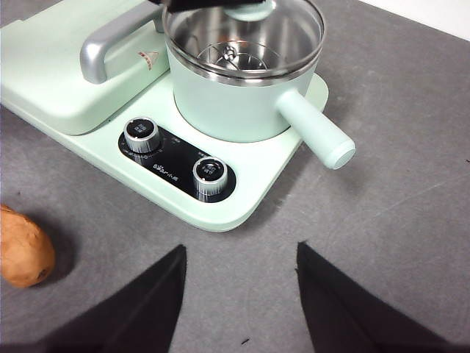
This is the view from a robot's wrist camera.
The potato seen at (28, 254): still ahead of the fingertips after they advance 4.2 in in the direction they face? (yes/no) Yes.
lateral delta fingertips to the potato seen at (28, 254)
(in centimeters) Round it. left by 19
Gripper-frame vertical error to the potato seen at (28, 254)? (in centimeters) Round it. down by 10
